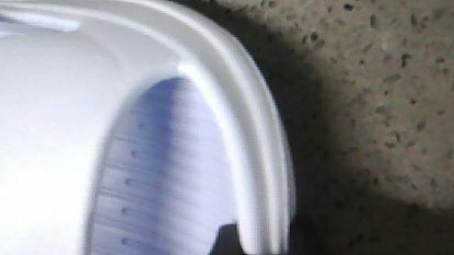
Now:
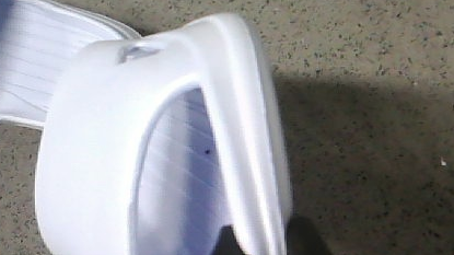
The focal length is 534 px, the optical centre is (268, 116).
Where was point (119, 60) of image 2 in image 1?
moved
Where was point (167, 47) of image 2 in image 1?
moved
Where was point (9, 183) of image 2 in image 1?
out of view
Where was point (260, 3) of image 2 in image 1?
out of view
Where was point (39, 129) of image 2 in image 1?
out of view
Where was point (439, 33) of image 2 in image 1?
out of view
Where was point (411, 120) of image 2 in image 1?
out of view
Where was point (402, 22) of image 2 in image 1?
out of view
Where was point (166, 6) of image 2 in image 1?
out of view
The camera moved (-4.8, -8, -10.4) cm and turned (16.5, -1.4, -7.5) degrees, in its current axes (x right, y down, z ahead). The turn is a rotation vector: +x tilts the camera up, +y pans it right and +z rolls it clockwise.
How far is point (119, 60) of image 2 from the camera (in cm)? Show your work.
Same point in image 1: it moved, so can't triangulate
Estimated depth ≈ 16.9 cm
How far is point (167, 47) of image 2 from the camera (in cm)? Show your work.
Same point in image 1: it moved, so can't triangulate
Estimated depth ≈ 14.1 cm
